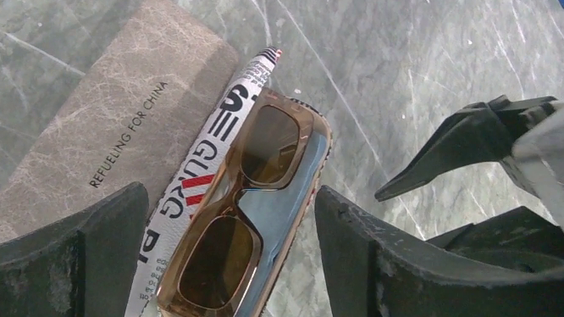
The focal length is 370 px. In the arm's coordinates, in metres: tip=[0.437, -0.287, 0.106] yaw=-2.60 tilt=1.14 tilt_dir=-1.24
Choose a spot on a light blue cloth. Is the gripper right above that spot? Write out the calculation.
Light blue cloth: pixel (271, 207)
Going straight down, the gripper lands at: (214, 192)
Gap right in the picture: about 0.051 m
Gap up in the picture: about -0.004 m
Picture right, in the arm's axes = (cos(yaw), sin(yaw)) = (cos(-2.60), sin(-2.60)) = (-0.857, -0.516)
Picture up, in the arm's axes = (-sin(yaw), cos(yaw)) = (0.516, -0.857)
Move = gap right * picture right + gap up * picture up = 0.051 * (-0.857, -0.516) + (-0.004) * (0.516, -0.857) = (-0.046, -0.023) m
Target = tip + move = (0.437, -0.287) + (-0.046, -0.023) = (0.391, -0.310) m
Length of the move = sqrt((-0.046)^2 + (-0.023)^2) = 0.051 m
Lined up (within 0.02 m)? 0.051 >= 0.02, so no
